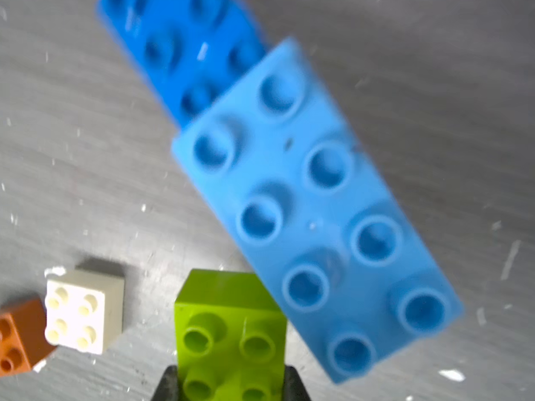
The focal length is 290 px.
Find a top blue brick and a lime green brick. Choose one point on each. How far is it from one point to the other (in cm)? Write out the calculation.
Top blue brick: pixel (188, 33), depth: about 7.1 cm
Lime green brick: pixel (231, 321), depth: about 7.4 cm
Difference in the image plane: about 6.8 cm
Depth difference = 7.4 - 7.1 = 0.3 cm
Total distance = sqrt(difference in the image plane^2 + depth difference^2) = sqrt(6.8^2 + 0.3^2) = 6.8 cm
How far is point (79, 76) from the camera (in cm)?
14.3
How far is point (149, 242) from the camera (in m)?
0.151
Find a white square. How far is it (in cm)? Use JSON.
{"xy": [86, 296], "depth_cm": 14.0}
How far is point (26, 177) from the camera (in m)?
0.157
